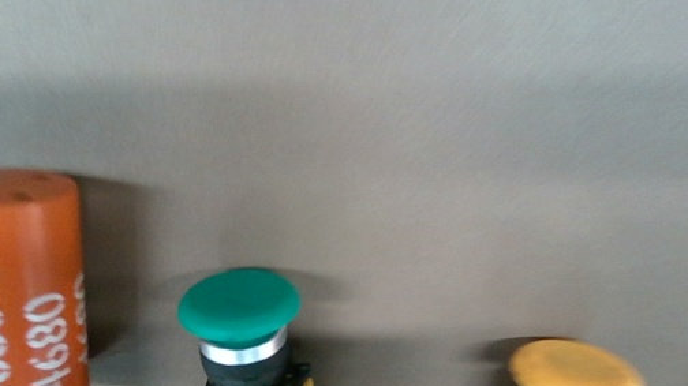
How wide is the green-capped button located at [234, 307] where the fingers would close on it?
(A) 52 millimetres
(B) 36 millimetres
(B) 36 millimetres
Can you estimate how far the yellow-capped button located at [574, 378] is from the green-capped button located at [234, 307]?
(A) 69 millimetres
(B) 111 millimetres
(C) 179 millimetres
(B) 111 millimetres
